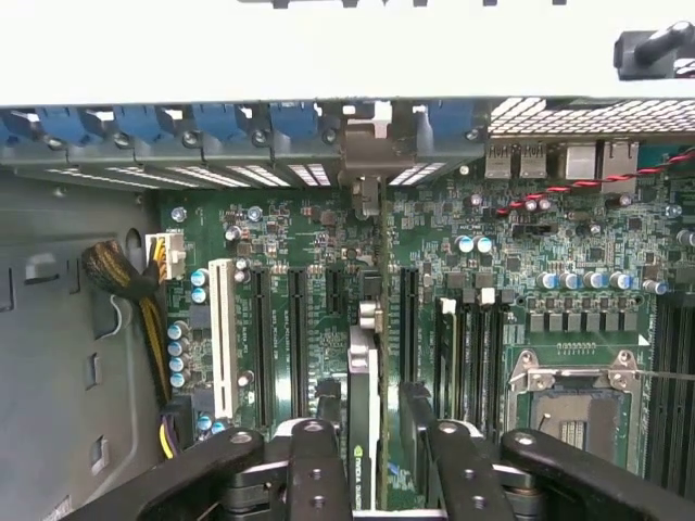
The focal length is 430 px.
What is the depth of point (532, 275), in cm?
23.6
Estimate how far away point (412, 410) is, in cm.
12.4
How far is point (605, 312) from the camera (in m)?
0.24
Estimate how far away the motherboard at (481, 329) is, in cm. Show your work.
True size ≈ 27.2 cm
Edges: (170, 361), (656, 311)
Apparent size = √((656 − 170)² + (361 − 311)²) = 489 px
Depth = focal length × true size / apparent size = 430 × 27.2 / 489 = 23.9 cm
